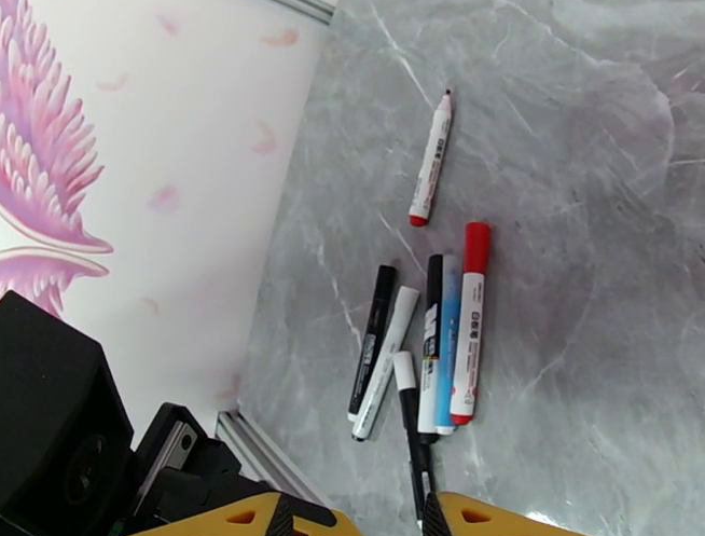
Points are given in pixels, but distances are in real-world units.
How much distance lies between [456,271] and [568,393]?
0.13m

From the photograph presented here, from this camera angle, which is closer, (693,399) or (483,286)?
(693,399)

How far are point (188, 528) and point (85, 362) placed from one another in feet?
0.12

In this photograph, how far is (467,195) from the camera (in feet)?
1.17

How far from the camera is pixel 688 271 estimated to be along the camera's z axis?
0.20 m

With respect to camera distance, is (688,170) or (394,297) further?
(394,297)

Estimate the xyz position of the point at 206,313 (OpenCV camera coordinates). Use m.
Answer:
(-0.231, 0.070, 0.695)

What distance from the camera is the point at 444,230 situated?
14.58 inches

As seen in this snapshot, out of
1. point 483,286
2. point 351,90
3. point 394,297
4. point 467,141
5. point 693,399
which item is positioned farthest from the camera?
point 351,90

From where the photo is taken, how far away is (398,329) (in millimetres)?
376

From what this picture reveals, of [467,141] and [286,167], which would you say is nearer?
[467,141]

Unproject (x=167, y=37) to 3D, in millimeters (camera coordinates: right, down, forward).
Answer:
(-298, -375, 618)

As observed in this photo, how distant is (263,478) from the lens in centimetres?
54.2

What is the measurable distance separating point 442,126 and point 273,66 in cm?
45.0

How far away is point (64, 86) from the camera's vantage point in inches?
21.52

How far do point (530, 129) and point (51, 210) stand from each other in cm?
63.4

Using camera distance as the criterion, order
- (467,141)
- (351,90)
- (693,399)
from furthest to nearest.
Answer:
(351,90) → (467,141) → (693,399)

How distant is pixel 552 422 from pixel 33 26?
0.84m

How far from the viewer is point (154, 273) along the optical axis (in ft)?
2.14

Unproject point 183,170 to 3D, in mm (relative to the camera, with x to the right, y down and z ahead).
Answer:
(-260, -151, 660)

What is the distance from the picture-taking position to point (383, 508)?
13.91 inches

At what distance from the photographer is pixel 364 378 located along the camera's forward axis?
0.40 metres

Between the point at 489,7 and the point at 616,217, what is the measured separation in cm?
25.8
